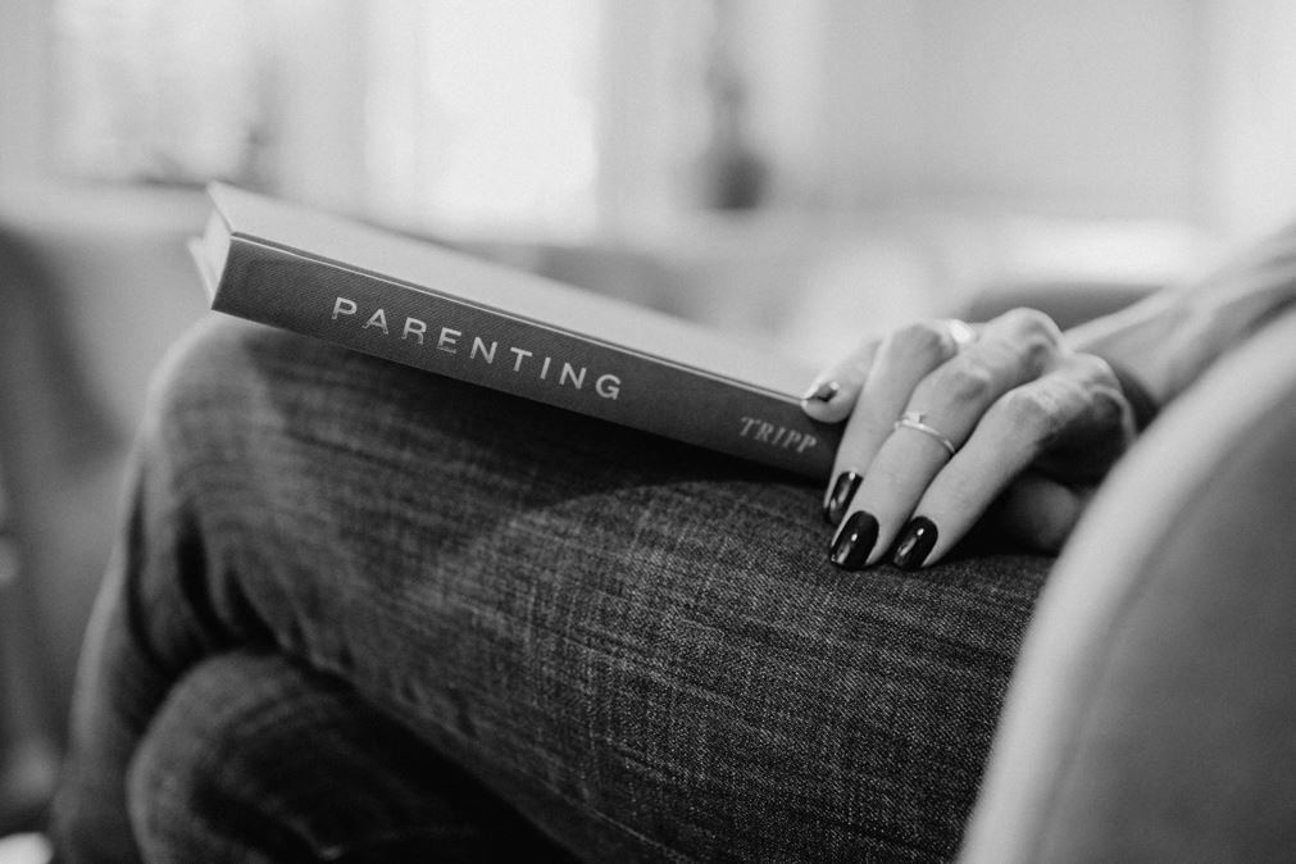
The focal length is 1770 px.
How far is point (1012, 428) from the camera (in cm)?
52.9
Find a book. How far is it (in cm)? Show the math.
Pixel: (505, 328)
Endpoints: (195, 240), (837, 432)
Apparent size = sqrt((837 - 195)^2 + (432 - 240)^2) = 670 px
Physical size ≈ 20.5 cm
Depth = focal length * physical size / apparent size = 1770 * 20.5 / 670 = 54.2 cm
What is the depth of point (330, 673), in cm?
66.0
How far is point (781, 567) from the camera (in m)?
0.519
